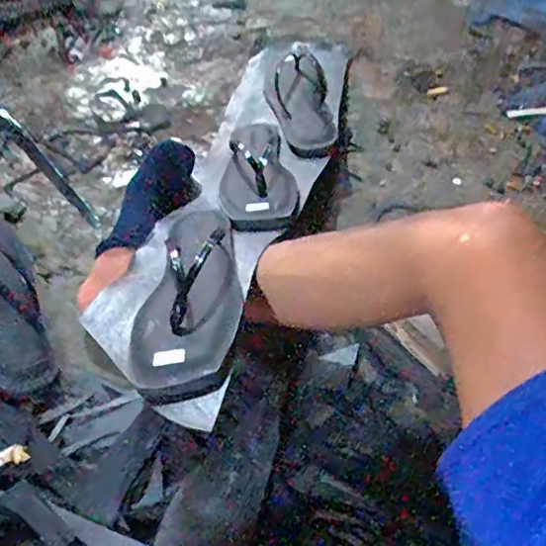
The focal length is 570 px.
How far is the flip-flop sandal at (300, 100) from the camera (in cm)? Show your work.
Edges: (281, 56), (328, 154)
True size ≈ 16.0 cm
Size in the image = √((328 - 281)² + (154 - 56)²) = 109 px
Distance from the camera = focal length × true size / size in the image = 570 × 16.0 / 109 = 83.7 cm
